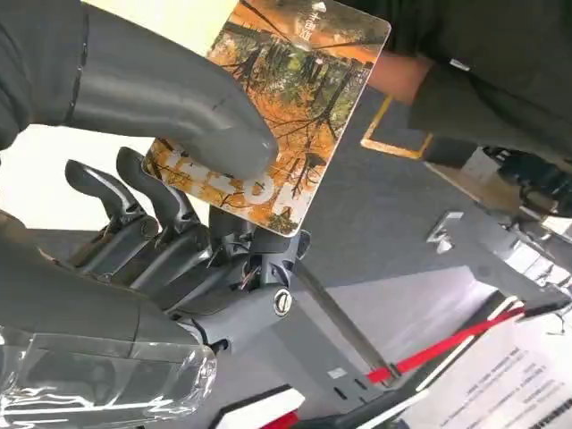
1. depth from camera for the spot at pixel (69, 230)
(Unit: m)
Roughly 0.481 m from the viewpoint.
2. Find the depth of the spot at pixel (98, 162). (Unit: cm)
Depth: 44.7 cm.
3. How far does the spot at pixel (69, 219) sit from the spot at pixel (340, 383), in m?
They're about 0.991 m apart.
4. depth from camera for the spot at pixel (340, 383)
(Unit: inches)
I'd estimate 47.0 in.
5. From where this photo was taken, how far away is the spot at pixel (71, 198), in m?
The depth is 0.455 m.
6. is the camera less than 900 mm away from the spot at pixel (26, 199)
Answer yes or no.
yes
